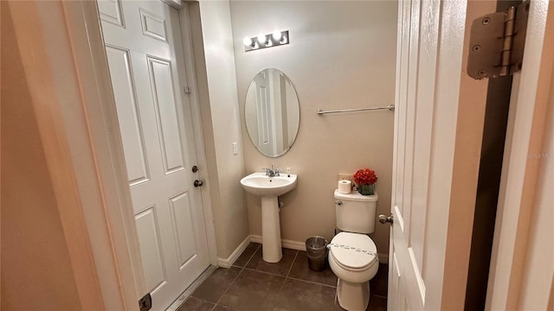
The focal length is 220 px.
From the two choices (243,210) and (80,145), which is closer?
(80,145)

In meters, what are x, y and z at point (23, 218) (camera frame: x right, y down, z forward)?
(-0.57, 0.14, 0.50)

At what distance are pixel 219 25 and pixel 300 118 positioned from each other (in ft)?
3.52

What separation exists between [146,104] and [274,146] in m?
1.13

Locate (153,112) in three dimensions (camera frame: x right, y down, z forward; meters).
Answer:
(-0.83, -0.29, 1.50)

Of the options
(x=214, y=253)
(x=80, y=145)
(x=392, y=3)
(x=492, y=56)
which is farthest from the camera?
(x=214, y=253)

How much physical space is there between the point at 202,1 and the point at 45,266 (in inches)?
74.5

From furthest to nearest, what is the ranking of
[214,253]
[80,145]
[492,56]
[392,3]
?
[214,253] > [392,3] > [80,145] > [492,56]

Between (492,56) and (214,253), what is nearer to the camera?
(492,56)

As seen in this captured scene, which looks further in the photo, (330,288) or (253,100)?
(253,100)

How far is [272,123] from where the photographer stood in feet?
7.11

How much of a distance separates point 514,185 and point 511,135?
74mm

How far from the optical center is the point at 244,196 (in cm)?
236

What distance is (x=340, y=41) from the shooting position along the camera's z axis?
181cm

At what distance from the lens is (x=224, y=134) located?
1.98m

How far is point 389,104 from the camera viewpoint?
1.76 m

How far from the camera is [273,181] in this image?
212cm

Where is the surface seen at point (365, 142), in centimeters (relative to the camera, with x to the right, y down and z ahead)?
(75, -11, 187)

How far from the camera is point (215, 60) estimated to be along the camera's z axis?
73.6 inches

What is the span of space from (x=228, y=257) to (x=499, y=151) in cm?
211

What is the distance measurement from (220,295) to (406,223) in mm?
1575

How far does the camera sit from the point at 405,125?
800 mm

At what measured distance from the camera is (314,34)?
6.15ft
